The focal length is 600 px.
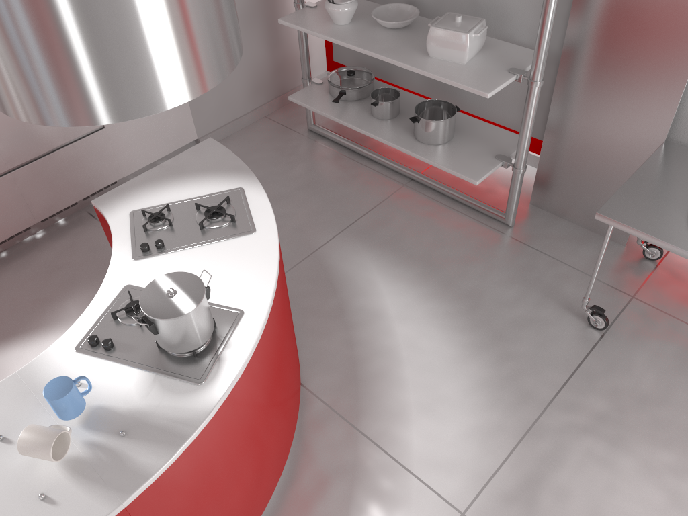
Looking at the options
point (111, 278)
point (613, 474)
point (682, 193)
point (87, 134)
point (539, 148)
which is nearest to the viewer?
point (111, 278)

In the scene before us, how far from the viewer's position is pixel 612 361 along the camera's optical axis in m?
2.78

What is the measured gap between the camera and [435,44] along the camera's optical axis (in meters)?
3.02

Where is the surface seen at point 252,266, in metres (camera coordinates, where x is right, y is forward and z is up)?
(-0.32, 2.09, -0.03)

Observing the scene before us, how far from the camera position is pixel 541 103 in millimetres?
3292

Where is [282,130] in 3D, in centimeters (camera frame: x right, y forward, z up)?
(-45, 440, 94)

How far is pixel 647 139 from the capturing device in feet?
9.55

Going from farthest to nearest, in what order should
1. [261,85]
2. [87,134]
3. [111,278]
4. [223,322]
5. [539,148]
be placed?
[261,85]
[539,148]
[87,134]
[111,278]
[223,322]

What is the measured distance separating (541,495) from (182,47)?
2073mm

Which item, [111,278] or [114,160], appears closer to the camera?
[111,278]

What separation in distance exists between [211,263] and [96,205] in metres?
0.64

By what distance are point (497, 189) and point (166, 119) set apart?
220 centimetres

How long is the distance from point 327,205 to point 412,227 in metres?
0.56

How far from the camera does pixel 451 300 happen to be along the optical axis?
10.2 ft

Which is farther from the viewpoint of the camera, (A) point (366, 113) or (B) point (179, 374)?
(A) point (366, 113)

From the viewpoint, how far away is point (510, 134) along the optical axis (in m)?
3.46

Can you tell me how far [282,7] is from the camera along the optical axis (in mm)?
4224

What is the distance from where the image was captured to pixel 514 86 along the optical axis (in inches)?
132

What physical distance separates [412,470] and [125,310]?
1.31 m

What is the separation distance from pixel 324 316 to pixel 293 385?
2.25ft

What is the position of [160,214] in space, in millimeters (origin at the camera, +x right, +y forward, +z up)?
(-706, 2288, 166)

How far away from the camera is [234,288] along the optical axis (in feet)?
6.62
